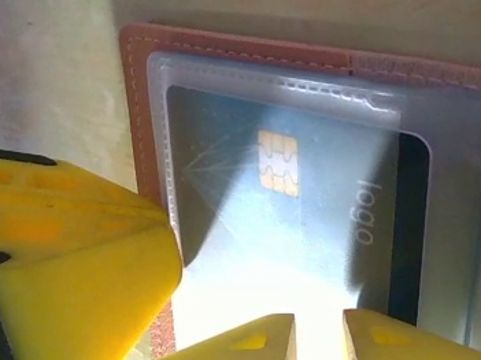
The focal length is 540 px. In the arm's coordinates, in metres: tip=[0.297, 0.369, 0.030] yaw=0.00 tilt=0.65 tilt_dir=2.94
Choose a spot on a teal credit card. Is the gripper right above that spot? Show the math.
Teal credit card: pixel (292, 210)
Spot straight below the gripper: (350, 307)
Offset right in the image: about -0.012 m
Offset up in the image: about 0.018 m
Image right, in the arm's axes = (cos(yaw), sin(yaw)) = (cos(0.00), sin(0.00)) = (1.000, 0.000)
Image up, in the arm's axes = (-sin(yaw), cos(yaw)) = (0.000, 1.000)
Move = offset right * image right + offset up * image up = -0.012 * (1.000, 0.000) + 0.018 * (0.000, 1.000) = (-0.012, 0.018) m
Target = tip + move = (0.297, 0.369) + (-0.012, 0.018) = (0.285, 0.387) m
Length of the move = sqrt((-0.012)^2 + 0.018^2) = 0.022 m
Lined up (within 0.02 m)? 0.022 >= 0.02, so no
